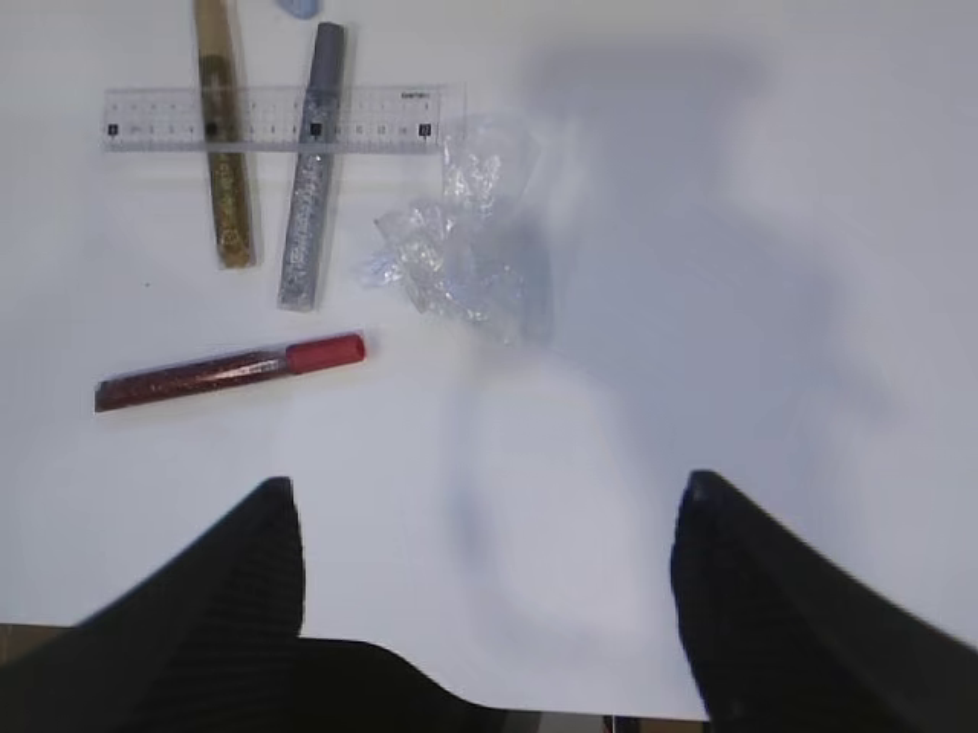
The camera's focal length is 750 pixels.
Prompt: Right or left: which direction should I push the gold glitter glue tube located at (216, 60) to widen its gap from the photo's centre line? Return JSON.
Response: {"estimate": "left"}

Prompt: Would a gripper nudging the gold glitter glue tube straight to the image's closest side edge push it right or left? Return JSON.
Response: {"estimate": "left"}

